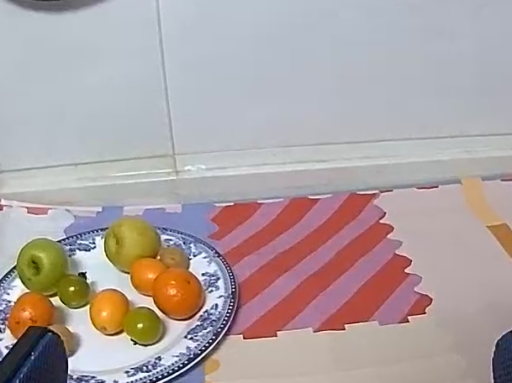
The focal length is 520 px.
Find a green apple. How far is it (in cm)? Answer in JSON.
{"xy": [129, 241], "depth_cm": 42.5}
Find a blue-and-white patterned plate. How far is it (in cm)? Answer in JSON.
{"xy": [106, 366], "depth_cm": 34.3}
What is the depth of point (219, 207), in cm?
53.2
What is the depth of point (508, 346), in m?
0.101
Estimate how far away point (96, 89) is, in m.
0.488
